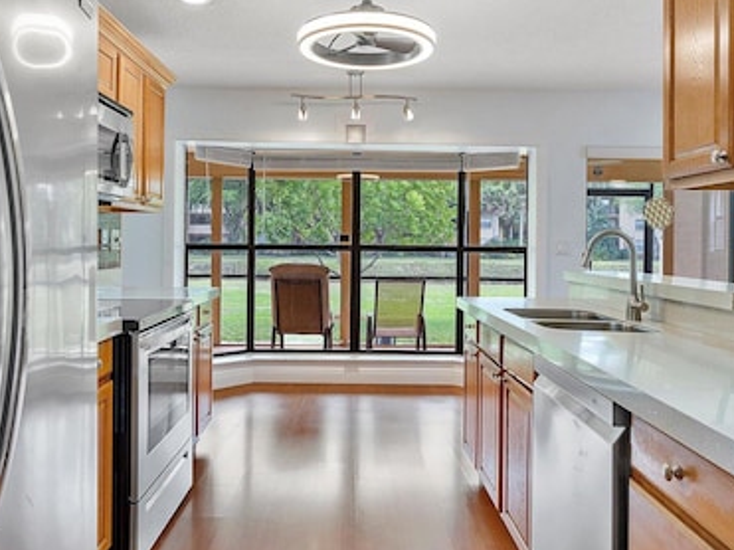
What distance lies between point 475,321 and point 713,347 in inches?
54.5

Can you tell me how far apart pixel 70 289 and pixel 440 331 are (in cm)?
495

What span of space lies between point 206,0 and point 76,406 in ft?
8.47

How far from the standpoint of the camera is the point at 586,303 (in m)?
3.20

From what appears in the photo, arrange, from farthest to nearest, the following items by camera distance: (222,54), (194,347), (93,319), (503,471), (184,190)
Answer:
1. (184,190)
2. (222,54)
3. (194,347)
4. (503,471)
5. (93,319)

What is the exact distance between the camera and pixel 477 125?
5.30 metres

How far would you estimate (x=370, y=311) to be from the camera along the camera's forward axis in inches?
234

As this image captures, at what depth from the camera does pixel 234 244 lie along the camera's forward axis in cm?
574

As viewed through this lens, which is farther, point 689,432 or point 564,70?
point 564,70

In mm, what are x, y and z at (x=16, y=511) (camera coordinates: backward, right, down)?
(-1084, -566, 380)

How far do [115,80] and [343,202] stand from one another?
284 cm

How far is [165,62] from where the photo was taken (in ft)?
14.6

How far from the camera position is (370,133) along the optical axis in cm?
527

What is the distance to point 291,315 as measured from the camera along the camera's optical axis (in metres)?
5.66

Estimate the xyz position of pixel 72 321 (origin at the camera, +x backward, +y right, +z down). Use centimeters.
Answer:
(-126, -56, 9)

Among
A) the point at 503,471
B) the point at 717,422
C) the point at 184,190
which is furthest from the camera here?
the point at 184,190

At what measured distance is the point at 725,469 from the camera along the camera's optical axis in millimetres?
1090

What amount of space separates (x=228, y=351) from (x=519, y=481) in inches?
149

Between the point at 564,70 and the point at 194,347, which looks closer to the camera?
the point at 194,347

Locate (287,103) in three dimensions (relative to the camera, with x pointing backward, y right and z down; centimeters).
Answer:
(-522, -63, -137)

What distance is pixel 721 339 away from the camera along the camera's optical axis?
2083mm

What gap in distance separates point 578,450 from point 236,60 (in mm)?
3552

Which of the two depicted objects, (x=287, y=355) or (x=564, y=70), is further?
(x=287, y=355)
